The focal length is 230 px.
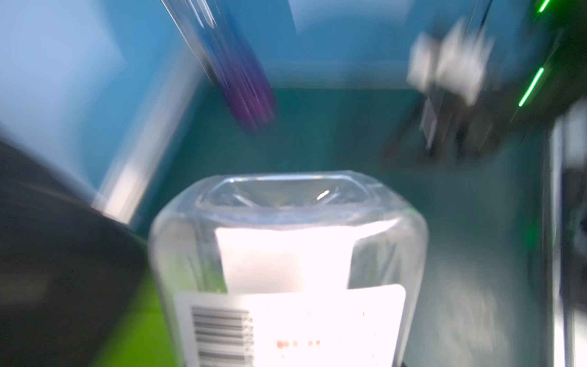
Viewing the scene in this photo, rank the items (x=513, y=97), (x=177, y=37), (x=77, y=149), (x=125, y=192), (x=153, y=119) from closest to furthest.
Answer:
(x=513, y=97), (x=77, y=149), (x=125, y=192), (x=153, y=119), (x=177, y=37)

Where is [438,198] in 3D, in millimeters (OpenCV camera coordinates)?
(244, 26, 400)

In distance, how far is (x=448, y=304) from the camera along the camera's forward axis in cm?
33.2

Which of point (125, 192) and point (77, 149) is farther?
point (125, 192)

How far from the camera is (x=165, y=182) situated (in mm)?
556

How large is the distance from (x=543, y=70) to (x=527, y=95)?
0.020 metres

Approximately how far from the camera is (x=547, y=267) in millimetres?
325

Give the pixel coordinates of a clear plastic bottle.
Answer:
(289,269)

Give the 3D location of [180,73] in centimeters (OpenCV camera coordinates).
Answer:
(-27.4, -24.4, 57.6)

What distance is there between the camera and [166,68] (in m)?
0.539

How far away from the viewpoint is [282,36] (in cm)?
54.9

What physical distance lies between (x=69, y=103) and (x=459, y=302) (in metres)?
0.663

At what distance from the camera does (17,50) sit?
1.046 feet

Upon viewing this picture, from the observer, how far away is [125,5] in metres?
0.450

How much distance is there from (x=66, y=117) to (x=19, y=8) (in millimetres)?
130

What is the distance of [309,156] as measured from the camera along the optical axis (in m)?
0.496

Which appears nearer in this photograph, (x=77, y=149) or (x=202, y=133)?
(x=77, y=149)

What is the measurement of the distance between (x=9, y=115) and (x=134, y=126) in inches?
6.98
